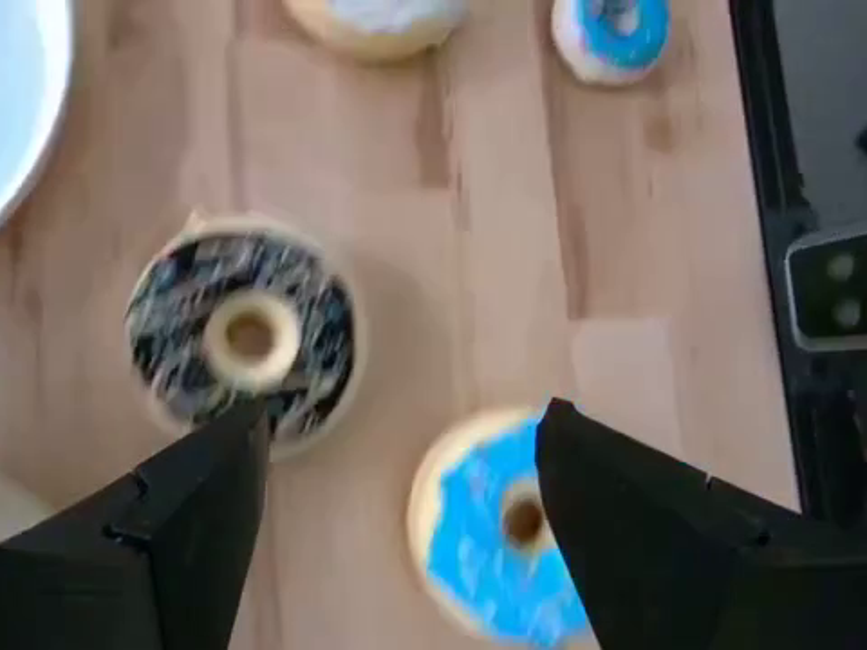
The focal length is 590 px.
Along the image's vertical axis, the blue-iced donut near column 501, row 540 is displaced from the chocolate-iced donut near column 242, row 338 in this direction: down.
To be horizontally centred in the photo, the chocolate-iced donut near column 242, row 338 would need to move right.
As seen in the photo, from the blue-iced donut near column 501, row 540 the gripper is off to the left.
